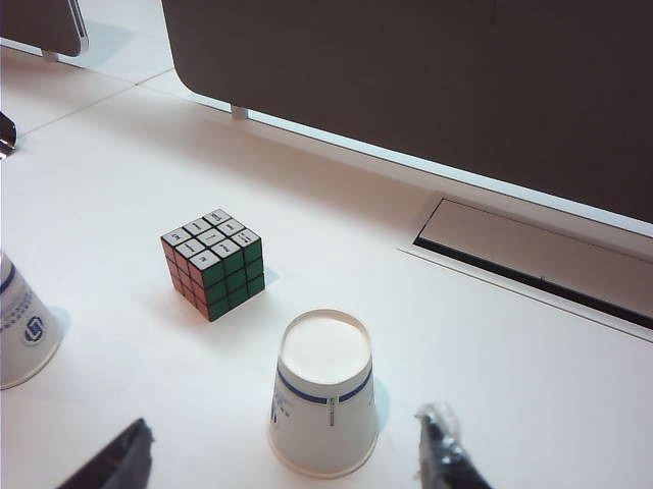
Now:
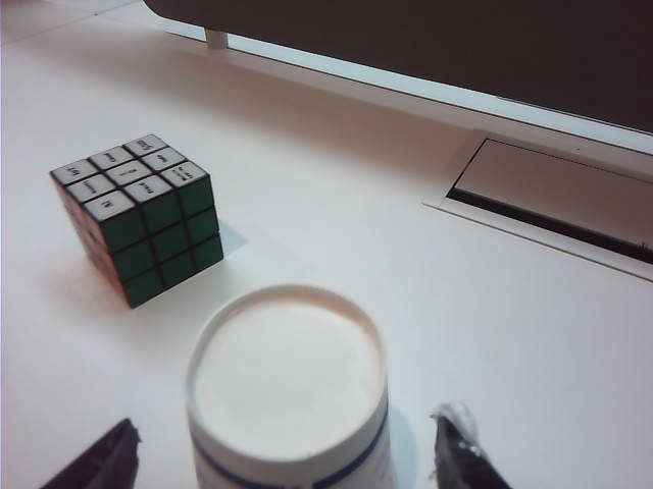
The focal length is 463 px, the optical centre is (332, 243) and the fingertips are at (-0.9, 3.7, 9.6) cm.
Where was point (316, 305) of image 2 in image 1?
[338, 320]
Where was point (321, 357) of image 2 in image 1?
[341, 343]
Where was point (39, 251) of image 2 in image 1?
[141, 283]
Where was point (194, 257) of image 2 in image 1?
[248, 288]
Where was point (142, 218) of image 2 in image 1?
[223, 267]
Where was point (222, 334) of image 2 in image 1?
[291, 335]
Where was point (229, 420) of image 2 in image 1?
[301, 368]
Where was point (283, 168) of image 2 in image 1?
[299, 222]
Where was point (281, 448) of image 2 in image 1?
[325, 379]
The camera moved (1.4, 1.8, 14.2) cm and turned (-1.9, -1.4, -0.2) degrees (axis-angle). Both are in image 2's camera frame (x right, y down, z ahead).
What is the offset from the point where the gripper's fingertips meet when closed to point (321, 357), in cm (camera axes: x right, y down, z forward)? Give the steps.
In image 1: (341, 343)
Lens distortion: small
Corrected for the turn = (341, 343) rotated by (1.9, 1.4, 0.2) degrees = (352, 327)
Disparity in x = 352 - 321 = 31 px
Pixels from centre = 352 - 332 = 20 px
Depth = (focal length × move right - pixels from centre × move ahead) / disparity = (463 × 1.4 - 20 × 14.2) / 31 = (648.2 - 284) / 31 = 364.2 / 31 = 11.7 cm
Right of the camera = (x - centre x) × depth / focal length = (321 - 332) × 11.7 / 463 = -0.3 cm
Down from the camera = (y - centre y) × depth / focal length = (357 - 243) × 11.7 / 463 = 2.9 cm
Offset = (right, down, depth) - fingertips = (-0.3, 2.9, 11.7) - (-0.9, 3.7, 9.6) = (0.6, -0.8, 2.1) cm
Between the fingers? no
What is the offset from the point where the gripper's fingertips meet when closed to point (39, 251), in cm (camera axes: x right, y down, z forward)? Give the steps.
In image 1: (141, 283)
Lens distortion: small
Corrected for the turn = (141, 283) rotated by (1.9, 1.4, 0.2) degrees = (154, 267)
Disparity in x = 154 - 39 = 115 px
Pixels from centre = 154 - 332 = -178 px
Depth = (focal length × move right - pixels from centre × move ahead) / disparity = (463 × 1.4 - (-178) × 14.2) / 115 = (648.2 - (-2527.6)) / 115 = 3175.8 / 115 = 27.6 cm
Right of the camera = (x - centre x) × depth / focal length = (39 - 332) × 27.6 / 463 = -17.5 cm
Down from the camera = (y - centre y) × depth / focal length = (251 - 243) × 27.6 / 463 = 0.5 cm
Offset = (right, down, depth) - fingertips = (-17.5, 0.5, 27.6) - (-0.9, 3.7, 9.6) = (-16.6, -3.2, 18.0) cm
Between the fingers? no
